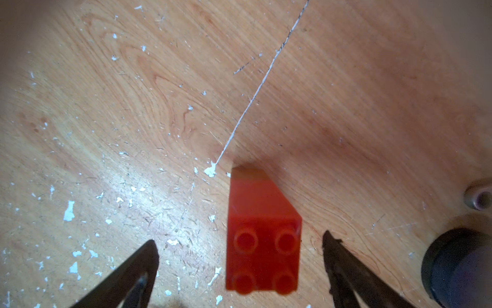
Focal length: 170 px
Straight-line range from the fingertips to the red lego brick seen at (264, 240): 2.9 centimetres.
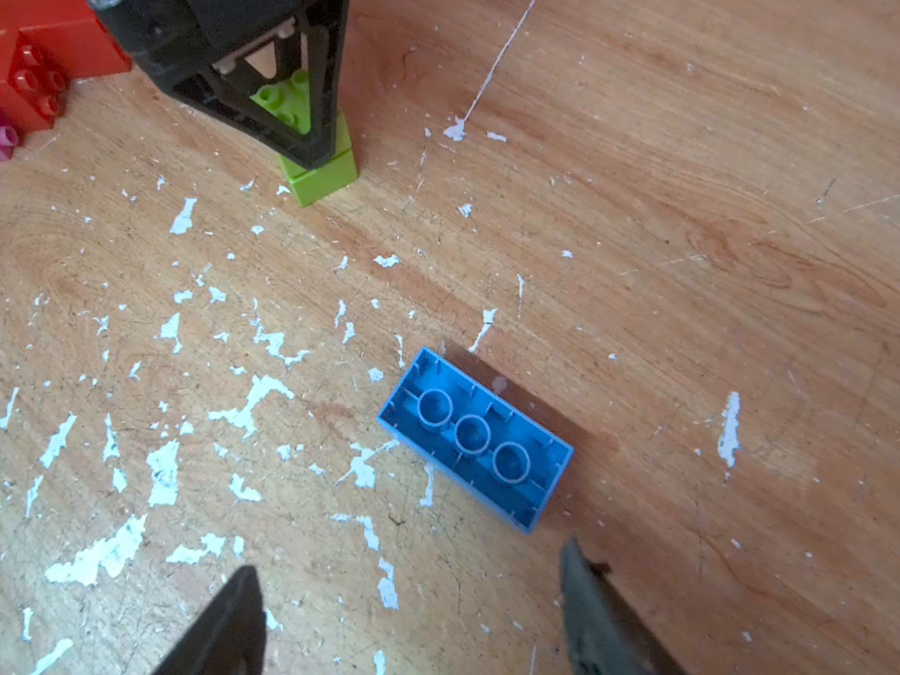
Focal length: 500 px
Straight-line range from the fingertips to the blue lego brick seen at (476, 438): 9.7 centimetres.
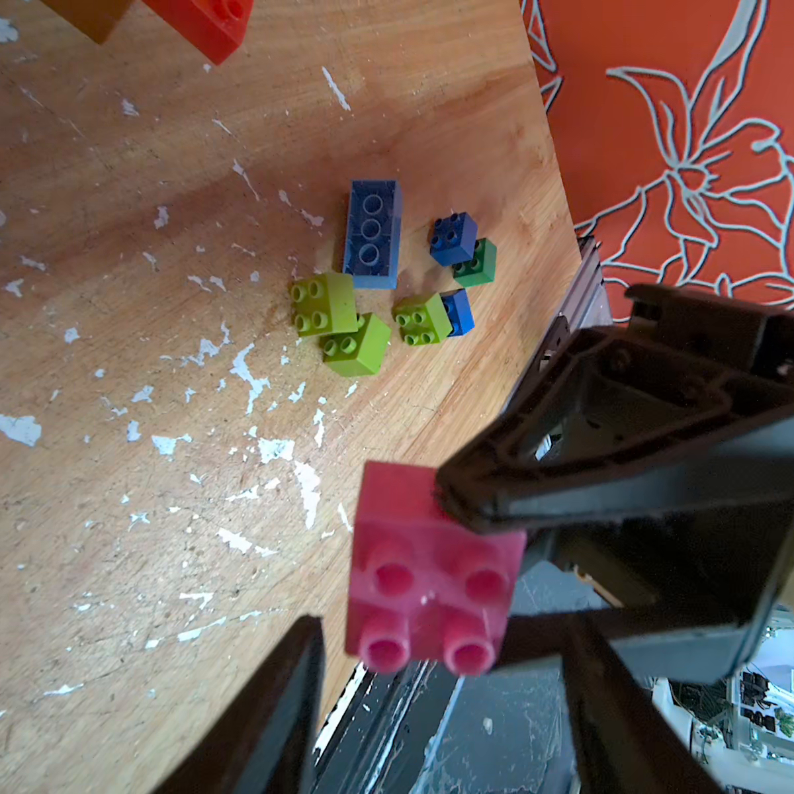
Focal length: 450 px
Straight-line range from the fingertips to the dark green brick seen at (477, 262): 32.9 centimetres.
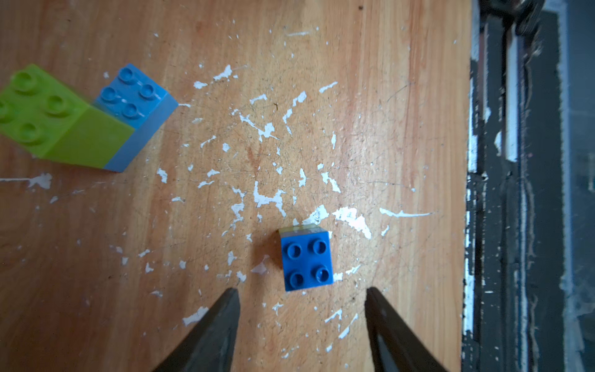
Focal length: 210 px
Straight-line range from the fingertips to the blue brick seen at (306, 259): 3.7 centimetres.
